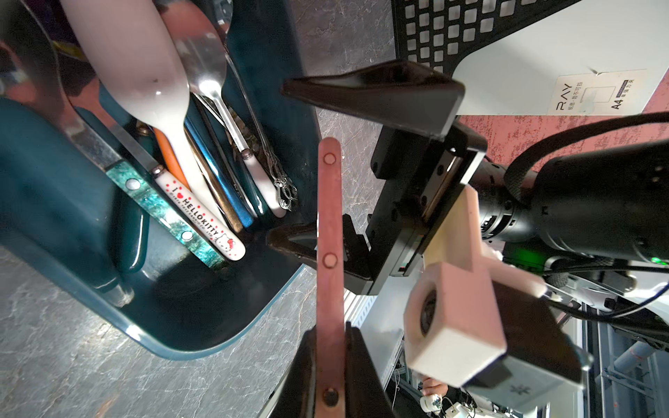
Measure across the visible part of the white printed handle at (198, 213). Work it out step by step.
Real span ≈ 8.0 cm
Opposite edges: (159, 175), (242, 257)
Span in pixels = √((242 − 159)² + (257 − 175)²) = 117 px
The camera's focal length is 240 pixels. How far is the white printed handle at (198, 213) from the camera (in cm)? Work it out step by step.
Depth = focal length × real span / span in pixels = 240 × 8.0 / 117 = 16.4 cm
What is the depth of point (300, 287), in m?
0.320
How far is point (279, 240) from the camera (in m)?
0.170
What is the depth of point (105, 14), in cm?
10.5
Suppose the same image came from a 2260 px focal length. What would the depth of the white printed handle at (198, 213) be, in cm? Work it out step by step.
Depth = focal length × real span / span in pixels = 2260 × 8.0 / 117 = 154.5 cm
